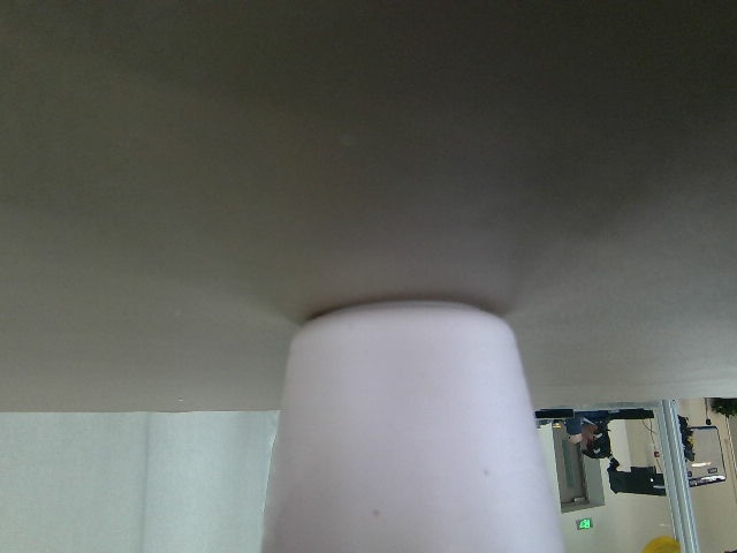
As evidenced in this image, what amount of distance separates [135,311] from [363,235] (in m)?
0.073

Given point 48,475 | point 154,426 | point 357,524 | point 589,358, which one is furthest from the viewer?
point 154,426

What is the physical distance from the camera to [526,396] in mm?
127

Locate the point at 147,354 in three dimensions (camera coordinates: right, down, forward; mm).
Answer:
(-81, 27, 196)

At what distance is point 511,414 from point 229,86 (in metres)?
0.094

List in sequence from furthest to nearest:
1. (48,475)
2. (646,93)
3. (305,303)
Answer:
(48,475) → (305,303) → (646,93)

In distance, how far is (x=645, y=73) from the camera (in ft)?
0.149

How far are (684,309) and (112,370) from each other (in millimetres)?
223

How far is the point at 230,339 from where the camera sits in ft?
0.559

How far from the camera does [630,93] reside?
48 mm

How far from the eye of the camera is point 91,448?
3.640 ft

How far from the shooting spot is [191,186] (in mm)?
63

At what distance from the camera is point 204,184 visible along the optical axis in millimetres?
63

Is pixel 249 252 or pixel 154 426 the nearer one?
pixel 249 252

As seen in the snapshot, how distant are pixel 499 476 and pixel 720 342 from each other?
153 mm

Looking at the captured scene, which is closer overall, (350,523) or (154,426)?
(350,523)

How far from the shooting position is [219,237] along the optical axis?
0.080 metres

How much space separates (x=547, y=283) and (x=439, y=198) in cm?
5.5

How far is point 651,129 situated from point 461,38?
2.6cm

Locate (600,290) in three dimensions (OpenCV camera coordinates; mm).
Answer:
(52, 3, 121)

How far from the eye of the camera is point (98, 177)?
0.061 meters

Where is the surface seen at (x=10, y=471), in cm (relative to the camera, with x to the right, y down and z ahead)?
(-68.9, 37.0, 102.4)

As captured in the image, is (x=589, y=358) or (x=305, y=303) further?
(x=589, y=358)
